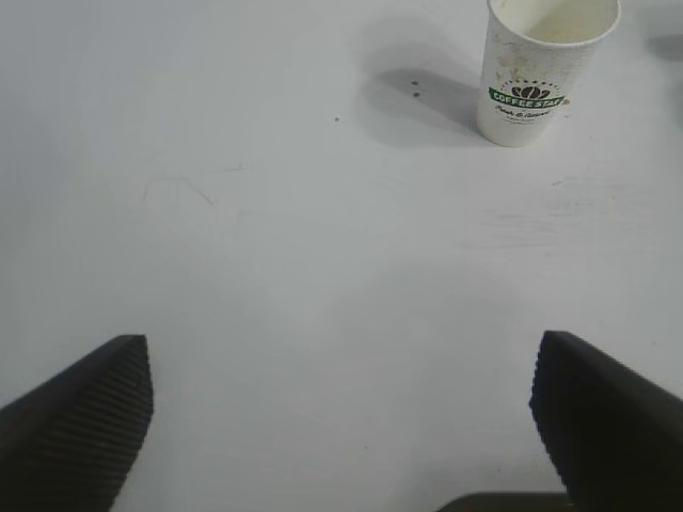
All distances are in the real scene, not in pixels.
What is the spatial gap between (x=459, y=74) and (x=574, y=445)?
453 millimetres

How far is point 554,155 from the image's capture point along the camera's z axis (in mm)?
464

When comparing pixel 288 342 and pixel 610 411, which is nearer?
pixel 610 411

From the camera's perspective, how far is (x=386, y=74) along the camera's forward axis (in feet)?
1.681

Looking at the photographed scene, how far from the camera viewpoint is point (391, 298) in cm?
40.0

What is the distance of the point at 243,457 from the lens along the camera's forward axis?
1.141ft

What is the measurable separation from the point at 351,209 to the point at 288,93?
13.8 cm

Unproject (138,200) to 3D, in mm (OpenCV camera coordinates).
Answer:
(-169, -34, 445)

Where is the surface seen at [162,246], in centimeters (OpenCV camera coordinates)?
(-14.2, 0.4, 42.3)

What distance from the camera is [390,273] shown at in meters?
0.410

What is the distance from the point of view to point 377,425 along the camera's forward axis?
35.6 cm

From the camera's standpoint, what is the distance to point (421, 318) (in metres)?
0.392

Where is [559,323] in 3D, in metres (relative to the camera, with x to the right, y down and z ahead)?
(0.149, 0.058, 0.389)

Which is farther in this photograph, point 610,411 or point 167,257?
point 167,257

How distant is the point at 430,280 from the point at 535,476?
0.144 meters

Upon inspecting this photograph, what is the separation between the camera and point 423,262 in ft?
1.358

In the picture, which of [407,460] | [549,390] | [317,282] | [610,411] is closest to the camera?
[610,411]

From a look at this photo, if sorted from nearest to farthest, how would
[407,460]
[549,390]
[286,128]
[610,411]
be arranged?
[610,411], [549,390], [407,460], [286,128]

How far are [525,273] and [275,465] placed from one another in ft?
0.724

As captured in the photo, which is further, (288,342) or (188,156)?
(188,156)

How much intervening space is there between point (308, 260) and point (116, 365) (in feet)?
1.020

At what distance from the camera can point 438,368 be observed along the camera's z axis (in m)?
0.374

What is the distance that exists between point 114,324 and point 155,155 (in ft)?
0.498
